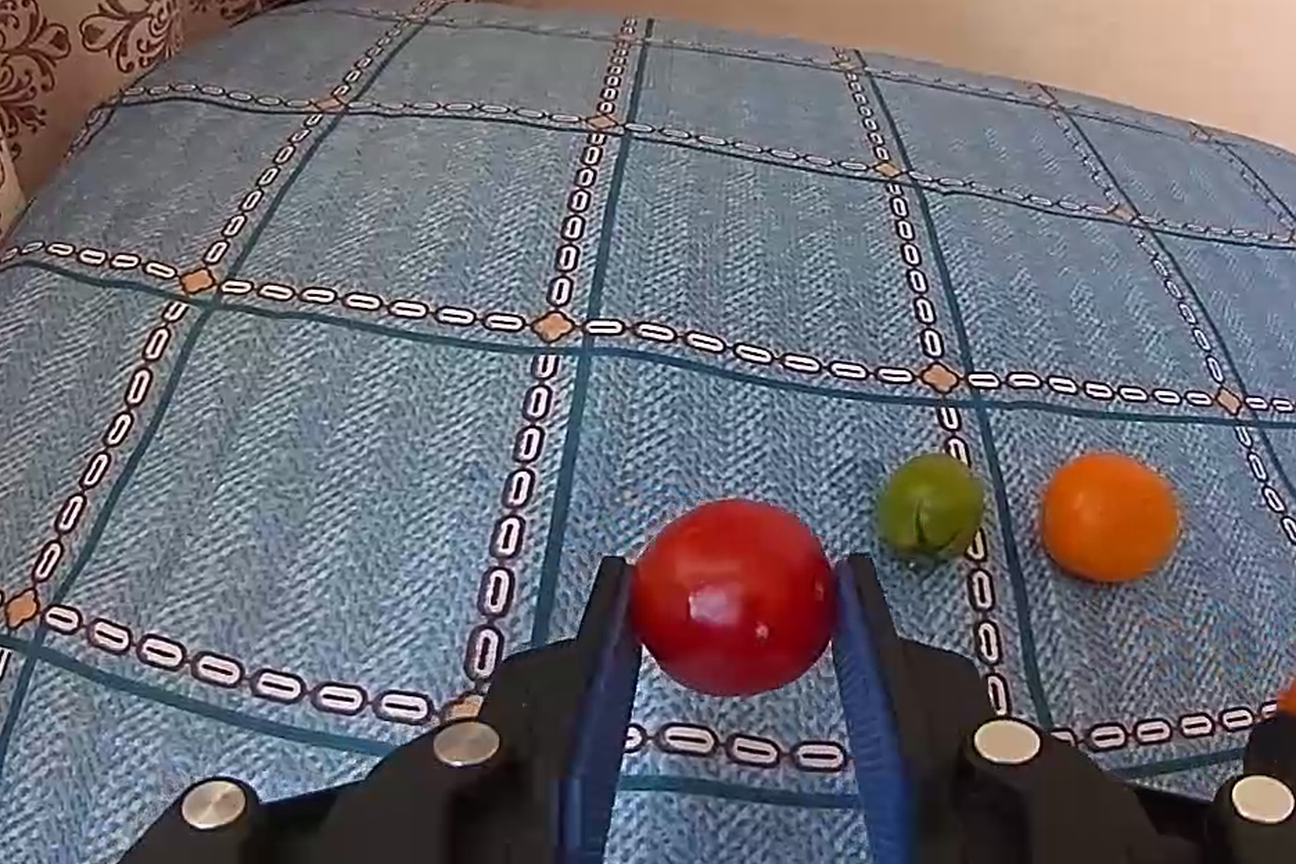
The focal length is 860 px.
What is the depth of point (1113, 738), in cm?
19.0
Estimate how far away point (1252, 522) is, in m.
0.253
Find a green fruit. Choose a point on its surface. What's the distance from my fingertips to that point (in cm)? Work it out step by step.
Where the fingertips would meet: pixel (733, 587), depth: about 13.1 cm
Green fruit: pixel (933, 502), depth: about 21.2 cm
Forward = object depth - fingertip depth = 21.2 - 13.1 = 8.1 cm
Right of the fingertips: about 5.1 cm
Down from the fingertips: about 0.0 cm
Total distance = sqrt(forward^2 + right^2 + down^2) = sqrt(8.1^2 + 5.1^2 + 0.0^2) = 9.6 cm
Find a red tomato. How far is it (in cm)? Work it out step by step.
Location: (732, 597)
Edge pixels: (689, 511), (777, 687)
Size in the image = sqrt((777 - 689)^2 + (687 - 511)^2) = 197 px
True size: about 2.7 cm
Depth = focal length * true size / size in the image = 860 * 2.7 / 197 = 11.8 cm
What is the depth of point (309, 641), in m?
0.175
